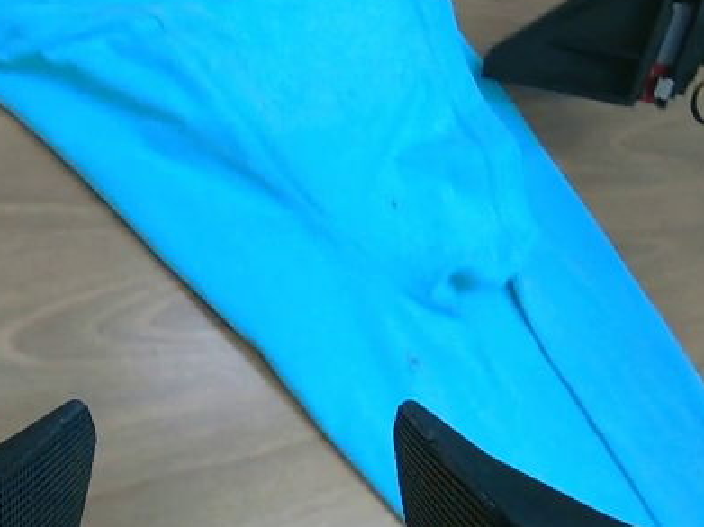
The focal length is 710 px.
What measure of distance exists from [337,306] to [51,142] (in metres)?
0.15

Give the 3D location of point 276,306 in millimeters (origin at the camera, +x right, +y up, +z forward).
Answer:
(-35, -20, 322)

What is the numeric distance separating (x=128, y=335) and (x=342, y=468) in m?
0.12

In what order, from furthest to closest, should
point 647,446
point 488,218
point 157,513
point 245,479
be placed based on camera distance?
point 647,446 > point 488,218 > point 245,479 > point 157,513

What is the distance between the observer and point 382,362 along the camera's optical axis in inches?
13.47

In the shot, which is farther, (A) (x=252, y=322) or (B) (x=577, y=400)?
(B) (x=577, y=400)

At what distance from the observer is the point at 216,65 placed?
315mm

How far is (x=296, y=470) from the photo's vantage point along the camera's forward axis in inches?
12.35

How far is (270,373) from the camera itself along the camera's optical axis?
317 mm

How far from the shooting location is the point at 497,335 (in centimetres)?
38.7

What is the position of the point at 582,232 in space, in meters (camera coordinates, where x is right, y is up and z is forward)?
(0.139, 0.017, 0.451)

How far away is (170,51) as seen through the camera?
0.30 m

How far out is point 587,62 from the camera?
15.66 inches

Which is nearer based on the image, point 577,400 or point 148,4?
point 148,4

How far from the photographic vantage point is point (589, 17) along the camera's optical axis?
38.8 centimetres

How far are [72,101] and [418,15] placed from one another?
204 millimetres

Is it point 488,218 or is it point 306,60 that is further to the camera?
point 488,218

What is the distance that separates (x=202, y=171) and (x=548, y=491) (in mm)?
250

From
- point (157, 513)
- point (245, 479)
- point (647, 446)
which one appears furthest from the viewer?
point (647, 446)

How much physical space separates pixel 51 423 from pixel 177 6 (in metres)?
0.24

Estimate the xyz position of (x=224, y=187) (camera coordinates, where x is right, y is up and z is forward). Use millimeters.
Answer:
(-59, 34, 322)

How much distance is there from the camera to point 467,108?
1.354 feet

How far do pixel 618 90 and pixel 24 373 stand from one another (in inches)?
12.90
